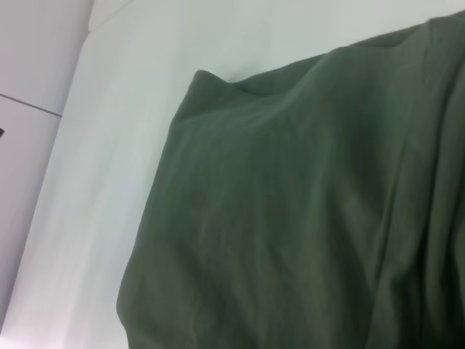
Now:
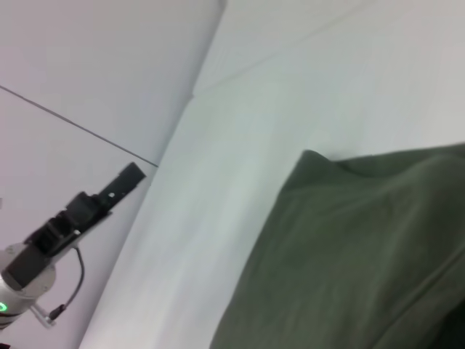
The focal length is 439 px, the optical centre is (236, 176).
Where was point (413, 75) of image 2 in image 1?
out of view
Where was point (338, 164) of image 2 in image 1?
[236, 86]
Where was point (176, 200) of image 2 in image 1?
[83, 150]
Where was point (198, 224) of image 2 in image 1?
[106, 173]
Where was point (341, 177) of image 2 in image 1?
[240, 99]
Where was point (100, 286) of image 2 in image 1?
[18, 253]
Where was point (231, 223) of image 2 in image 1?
[138, 167]
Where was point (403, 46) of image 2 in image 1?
out of view
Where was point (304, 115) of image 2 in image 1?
[201, 36]
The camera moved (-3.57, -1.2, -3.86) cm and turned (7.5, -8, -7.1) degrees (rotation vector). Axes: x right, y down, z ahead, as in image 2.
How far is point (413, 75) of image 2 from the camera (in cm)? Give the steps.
Match in image 1: out of view, so can't triangulate
Estimated depth ≈ 37.9 cm
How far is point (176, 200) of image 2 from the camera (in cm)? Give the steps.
Match in image 1: (83, 150)
Lens distortion: small
Corrected for the turn = (83, 150) rotated by (-7.5, 8, 7.1) degrees = (150, 193)
Parallax in x = 150 - 176 = -26 px
Pixels from centre = 150 - 236 = -86 px
Depth = (focal length × move right - pixels from centre × move ahead) / parallax = (439 × (-3.57) - (-86) × (-3.86)) / (-26) = (-1567.23 - 331.96) / (-26) = -1899.19 / (-26) = 73.0 cm
